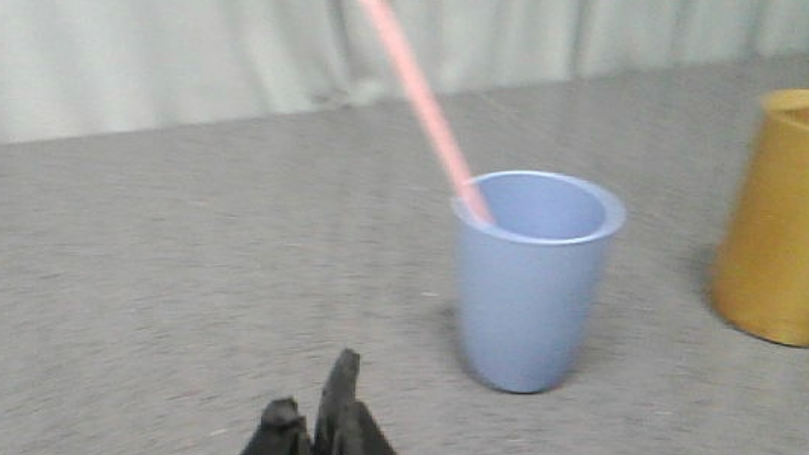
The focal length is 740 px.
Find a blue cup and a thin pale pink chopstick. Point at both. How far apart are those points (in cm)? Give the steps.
Blue cup: pixel (530, 266), depth ≈ 35.2 cm
Thin pale pink chopstick: pixel (375, 3), depth ≈ 33.9 cm
Offset in the image plane ≈ 14.0 cm
Depth offset = 35.2 − 33.9 = 1.3 cm
Straight-line distance = √(offset in the image plane² + depth offset²) = √(14.0² + 1.3²) = 14.1 cm
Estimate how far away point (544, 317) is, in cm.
37.1
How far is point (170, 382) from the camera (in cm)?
42.1
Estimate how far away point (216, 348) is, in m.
0.45
